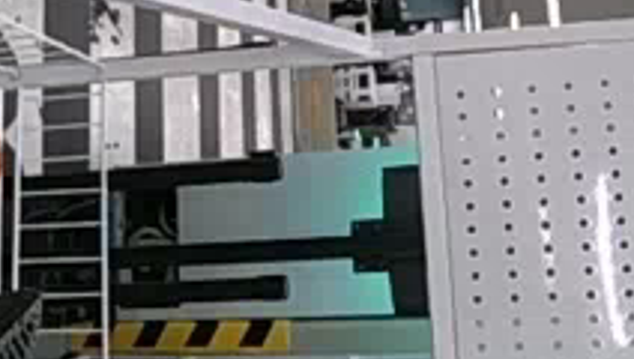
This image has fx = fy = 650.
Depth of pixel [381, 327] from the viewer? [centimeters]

It's 217.2 centimeters away.

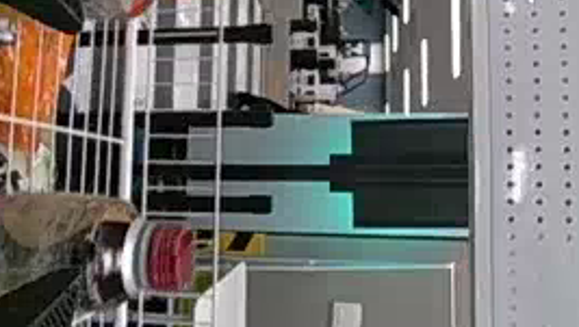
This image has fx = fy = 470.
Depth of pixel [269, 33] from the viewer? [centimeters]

It's 168.5 centimeters away.

